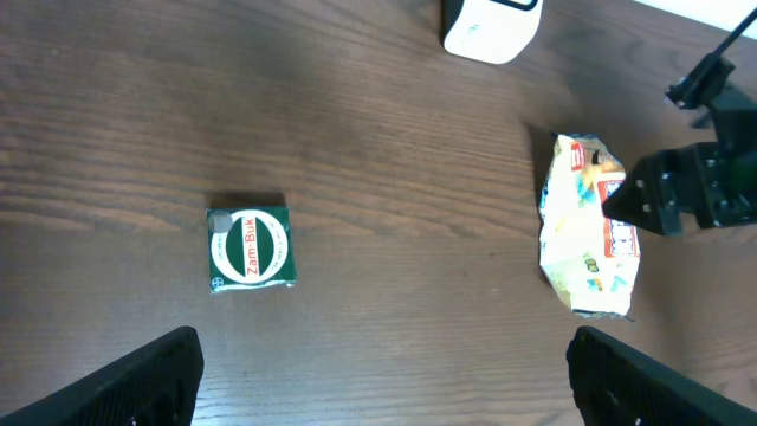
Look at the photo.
Question: Current distance from fingertips to the packet at (589, 243)? Measure in centimetres. A rough figure will do.
Answer: 36 centimetres

Question: The distance from the gripper fingertips to the small green box at (251, 250) is what? Measure in centimetres. A rough figure will do.
Answer: 22 centimetres

